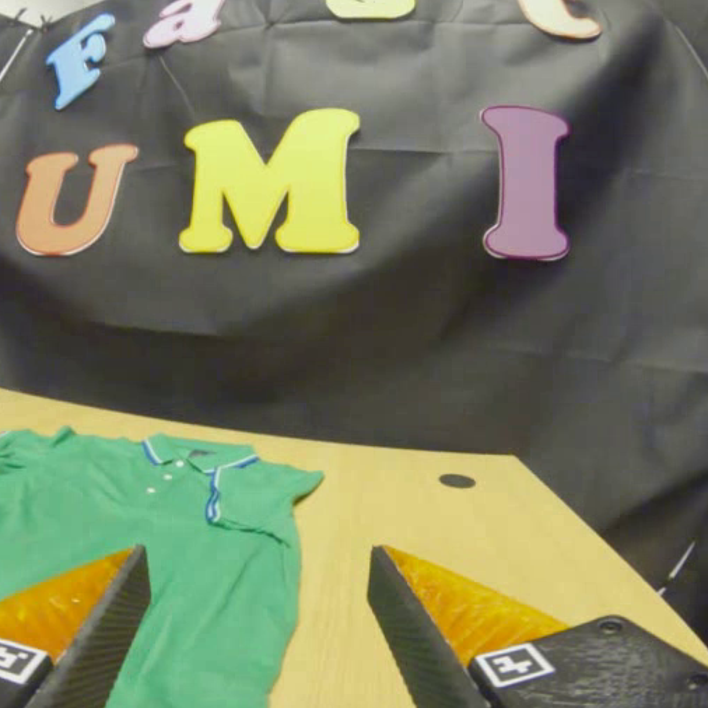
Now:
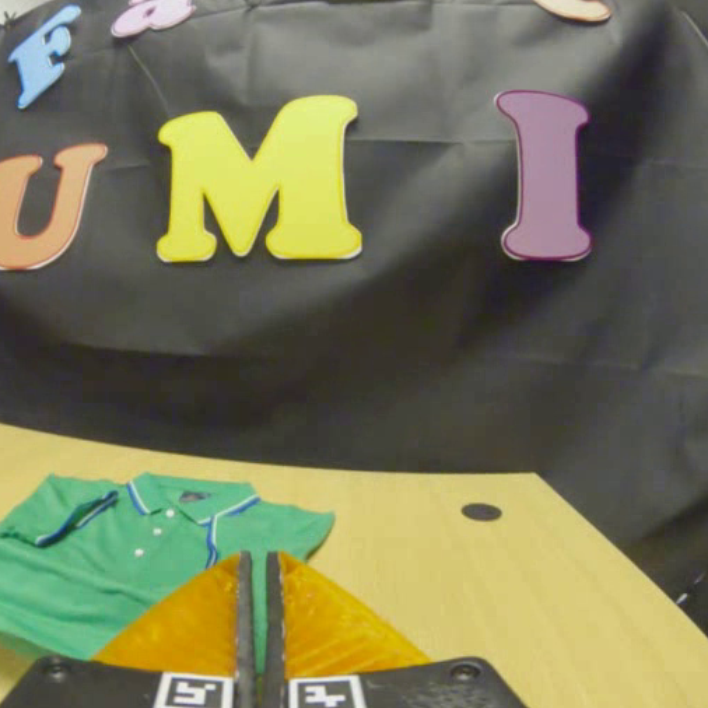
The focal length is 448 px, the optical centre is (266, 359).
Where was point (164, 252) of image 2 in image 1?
[185, 244]
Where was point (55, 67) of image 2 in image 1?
[91, 73]
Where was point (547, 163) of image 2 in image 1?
[527, 171]
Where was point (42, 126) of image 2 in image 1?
[77, 126]
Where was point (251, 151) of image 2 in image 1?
[265, 157]
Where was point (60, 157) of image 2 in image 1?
[94, 155]
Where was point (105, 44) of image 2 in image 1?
[137, 53]
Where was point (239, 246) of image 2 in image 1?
[252, 240]
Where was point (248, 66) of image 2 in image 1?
[265, 79]
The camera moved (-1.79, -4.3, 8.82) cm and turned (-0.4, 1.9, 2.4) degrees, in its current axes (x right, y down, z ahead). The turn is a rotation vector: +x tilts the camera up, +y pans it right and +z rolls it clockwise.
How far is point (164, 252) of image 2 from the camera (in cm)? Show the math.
Match in image 1: (185, 244)
Lens distortion: too large to triangulate
Estimated depth ≈ 72.7 cm
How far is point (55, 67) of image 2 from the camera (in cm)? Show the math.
Match in image 1: (91, 73)
Lens distortion: too large to triangulate
Estimated depth ≈ 77.3 cm
